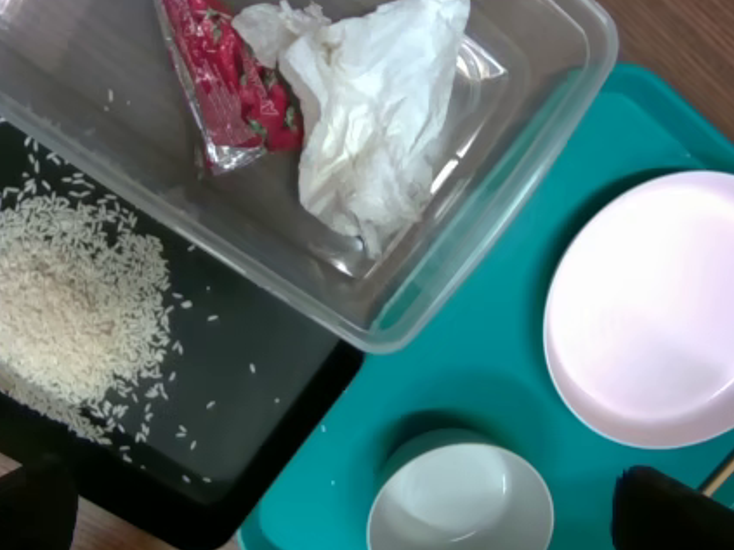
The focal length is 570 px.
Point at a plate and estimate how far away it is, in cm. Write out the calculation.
Location: (682, 295)
Opposite edges: (681, 174), (681, 445)
Size in the image = 445 - 174 = 271 px
Real size ~ 18.8 cm
Distance from the camera = focal length * real size / size in the image = 570 * 18.8 / 271 = 39.5 cm
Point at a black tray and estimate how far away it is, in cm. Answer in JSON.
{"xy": [193, 519], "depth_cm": 38.5}
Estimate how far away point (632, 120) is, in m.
0.355
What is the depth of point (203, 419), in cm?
38.1
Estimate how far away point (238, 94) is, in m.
0.303
